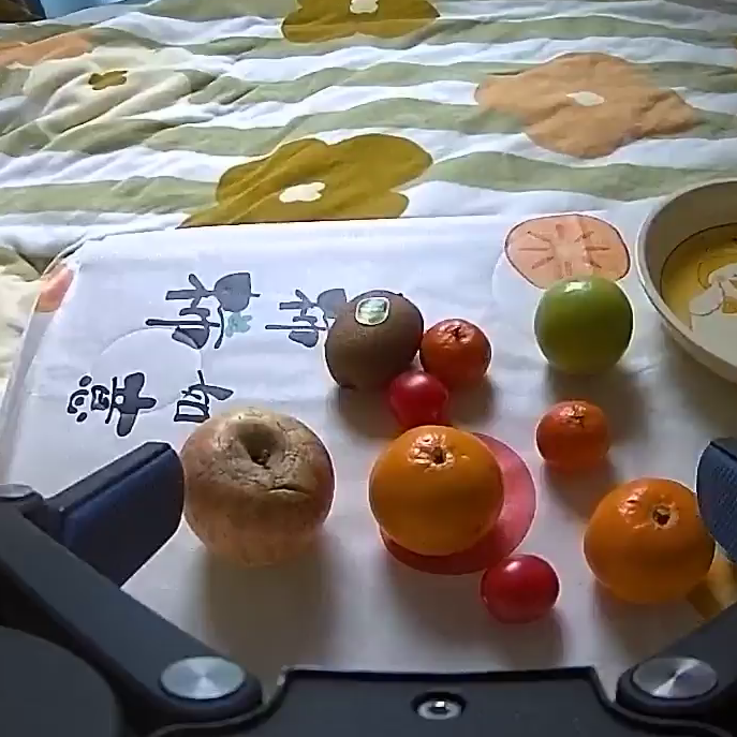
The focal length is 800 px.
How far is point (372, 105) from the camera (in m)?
1.049
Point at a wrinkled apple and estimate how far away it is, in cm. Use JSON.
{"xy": [258, 484], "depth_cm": 31.6}
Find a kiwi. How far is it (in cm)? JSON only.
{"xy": [373, 339], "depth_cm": 42.0}
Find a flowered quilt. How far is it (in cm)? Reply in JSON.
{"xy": [347, 82], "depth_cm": 110.9}
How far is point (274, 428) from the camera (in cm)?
34.4
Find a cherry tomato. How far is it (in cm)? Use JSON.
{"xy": [520, 588], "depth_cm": 31.6}
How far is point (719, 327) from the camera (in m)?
0.455
